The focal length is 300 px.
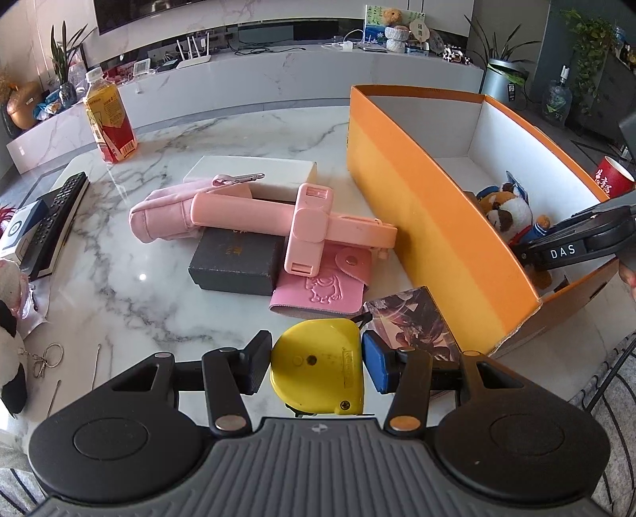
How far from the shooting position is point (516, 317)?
13.3 centimetres

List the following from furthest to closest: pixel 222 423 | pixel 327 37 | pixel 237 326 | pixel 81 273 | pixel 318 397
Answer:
pixel 327 37
pixel 81 273
pixel 237 326
pixel 318 397
pixel 222 423

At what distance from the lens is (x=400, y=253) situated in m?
0.270

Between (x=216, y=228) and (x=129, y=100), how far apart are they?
1665 millimetres

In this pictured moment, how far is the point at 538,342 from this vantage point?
0.220 metres

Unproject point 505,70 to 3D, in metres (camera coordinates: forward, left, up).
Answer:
(1.174, -1.070, 1.121)

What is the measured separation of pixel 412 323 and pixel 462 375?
0.131m

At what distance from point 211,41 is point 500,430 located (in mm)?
1919

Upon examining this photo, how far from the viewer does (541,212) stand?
289mm

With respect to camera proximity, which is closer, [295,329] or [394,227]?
[295,329]

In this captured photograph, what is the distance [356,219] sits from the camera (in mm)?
233

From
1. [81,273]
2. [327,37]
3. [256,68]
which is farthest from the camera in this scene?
[327,37]

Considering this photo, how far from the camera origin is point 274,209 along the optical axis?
23.4 centimetres

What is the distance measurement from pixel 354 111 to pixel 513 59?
1.947 metres

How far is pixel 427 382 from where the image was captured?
0.078 meters

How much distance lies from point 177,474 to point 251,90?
170.9cm

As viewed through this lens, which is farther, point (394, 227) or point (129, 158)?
point (129, 158)

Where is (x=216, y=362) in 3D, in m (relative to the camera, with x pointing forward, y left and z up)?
(0.091, 0.034, -0.032)

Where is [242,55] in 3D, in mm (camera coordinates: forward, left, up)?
(1249, 403, 1114)

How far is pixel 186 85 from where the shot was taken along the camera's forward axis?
4.206 ft

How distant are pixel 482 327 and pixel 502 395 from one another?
0.386ft

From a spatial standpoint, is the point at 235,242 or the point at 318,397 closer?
the point at 318,397

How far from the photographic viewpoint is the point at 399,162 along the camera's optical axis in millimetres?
228
